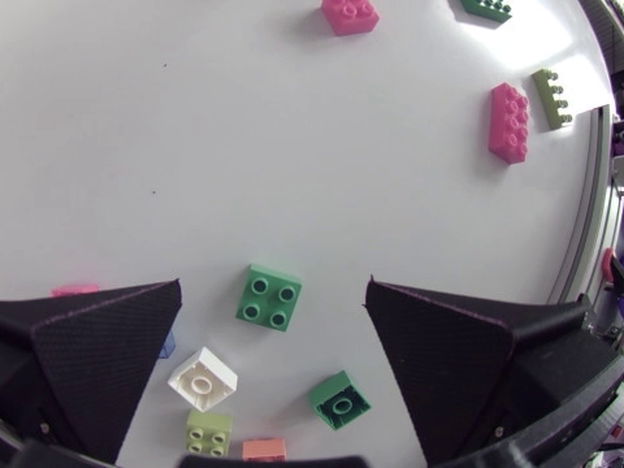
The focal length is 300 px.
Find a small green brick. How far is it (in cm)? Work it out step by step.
Position in the image: (269, 298)
Opposite edges: (243, 291), (294, 306)
Apparent span = sqrt((294 - 243)**2 + (306 - 291)**2) = 53 px
Physical span ~ 3.0 cm
Depth = focal length * physical span / apparent span = 300 * 3.0 / 53 = 17.0 cm
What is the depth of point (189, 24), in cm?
18.2
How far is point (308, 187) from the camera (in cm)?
18.3
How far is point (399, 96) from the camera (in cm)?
18.7
